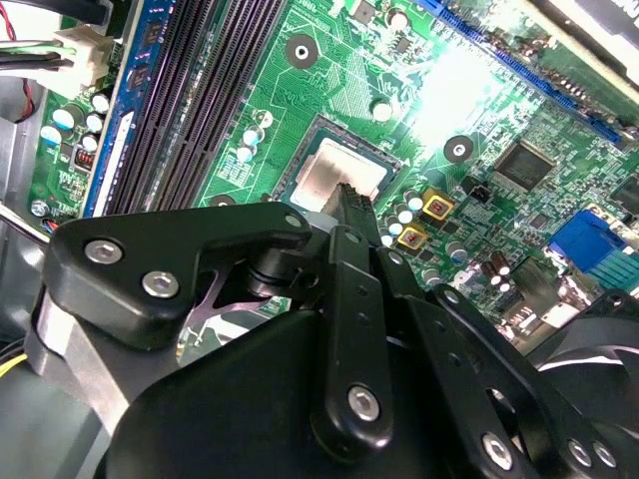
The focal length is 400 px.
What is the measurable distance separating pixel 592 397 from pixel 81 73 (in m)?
0.204

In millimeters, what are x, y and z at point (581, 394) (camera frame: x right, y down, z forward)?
(93, 55, 137)

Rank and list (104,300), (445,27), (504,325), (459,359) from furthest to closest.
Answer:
1. (504,325)
2. (445,27)
3. (459,359)
4. (104,300)

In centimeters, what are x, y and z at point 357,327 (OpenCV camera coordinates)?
(0.8, 1.8, 8.0)

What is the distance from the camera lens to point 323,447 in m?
0.061

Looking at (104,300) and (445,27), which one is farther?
(445,27)

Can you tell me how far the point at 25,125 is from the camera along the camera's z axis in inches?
6.65

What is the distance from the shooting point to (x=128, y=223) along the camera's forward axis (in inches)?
3.18

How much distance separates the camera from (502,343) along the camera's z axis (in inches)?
4.32

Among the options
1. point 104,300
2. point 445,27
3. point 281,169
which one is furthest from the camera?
point 281,169

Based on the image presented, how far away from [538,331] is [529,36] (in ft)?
0.512

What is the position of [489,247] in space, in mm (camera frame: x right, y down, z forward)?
(83, 5, 191)

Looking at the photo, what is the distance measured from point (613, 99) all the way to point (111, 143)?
0.150m

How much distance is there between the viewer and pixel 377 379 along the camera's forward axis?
7.0 cm

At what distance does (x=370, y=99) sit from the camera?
0.506 feet

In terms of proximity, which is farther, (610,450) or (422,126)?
(422,126)

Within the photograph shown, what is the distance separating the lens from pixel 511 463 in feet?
0.216

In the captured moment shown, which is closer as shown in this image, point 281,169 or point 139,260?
point 139,260

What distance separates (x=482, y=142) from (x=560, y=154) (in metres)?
0.035

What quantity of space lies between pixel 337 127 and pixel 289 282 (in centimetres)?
7.7

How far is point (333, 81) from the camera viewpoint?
0.151 m

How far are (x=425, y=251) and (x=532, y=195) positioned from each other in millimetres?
53

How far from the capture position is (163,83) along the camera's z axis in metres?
0.145
